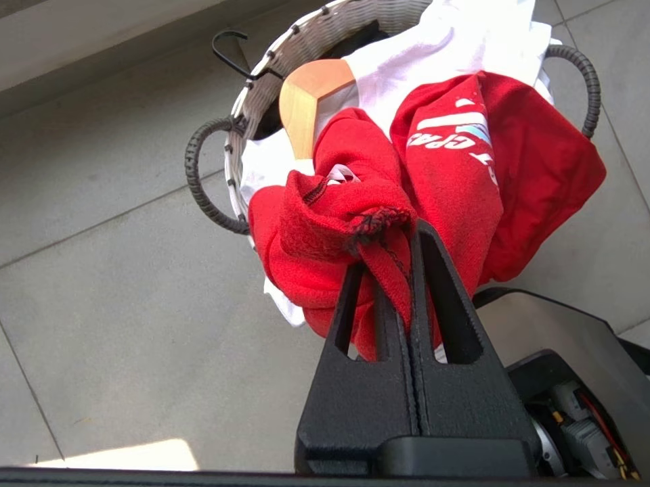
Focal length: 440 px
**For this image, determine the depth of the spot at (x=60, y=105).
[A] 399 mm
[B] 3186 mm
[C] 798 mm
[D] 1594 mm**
[C] 798 mm

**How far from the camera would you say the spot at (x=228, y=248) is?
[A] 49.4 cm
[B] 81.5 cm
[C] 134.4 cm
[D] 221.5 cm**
[B] 81.5 cm

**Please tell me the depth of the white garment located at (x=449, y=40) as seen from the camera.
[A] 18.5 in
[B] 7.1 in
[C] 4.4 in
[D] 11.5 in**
[A] 18.5 in

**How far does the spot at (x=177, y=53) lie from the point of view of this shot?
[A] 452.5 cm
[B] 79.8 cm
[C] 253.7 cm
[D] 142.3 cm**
[B] 79.8 cm

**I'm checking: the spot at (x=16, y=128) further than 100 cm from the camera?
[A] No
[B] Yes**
[A] No

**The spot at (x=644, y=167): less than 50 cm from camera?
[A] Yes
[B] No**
[B] No

